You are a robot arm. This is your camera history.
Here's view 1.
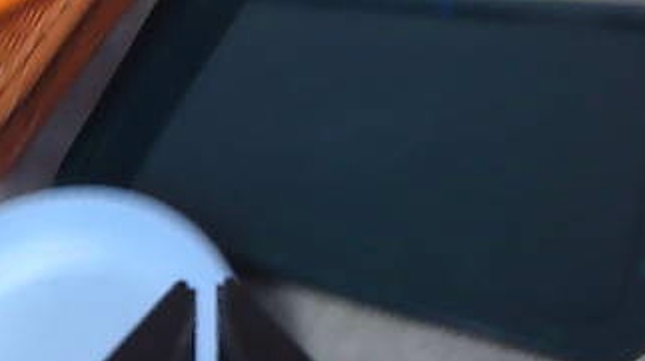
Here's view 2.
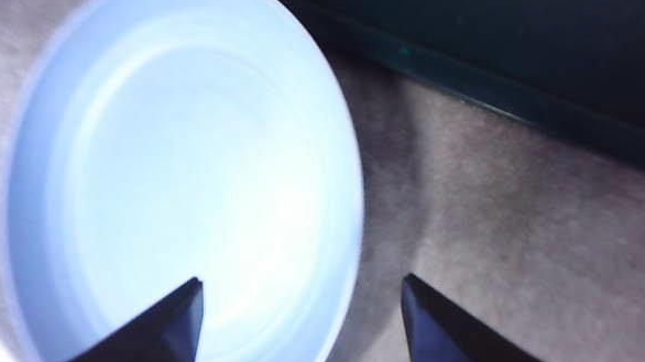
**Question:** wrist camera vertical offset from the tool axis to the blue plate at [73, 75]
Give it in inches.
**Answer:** 1.2 inches up

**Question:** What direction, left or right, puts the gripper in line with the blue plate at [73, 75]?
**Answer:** left

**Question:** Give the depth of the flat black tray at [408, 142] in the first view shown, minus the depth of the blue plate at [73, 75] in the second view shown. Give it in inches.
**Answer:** 5.6 inches

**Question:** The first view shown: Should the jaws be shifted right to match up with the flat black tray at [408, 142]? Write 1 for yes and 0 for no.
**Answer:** 1

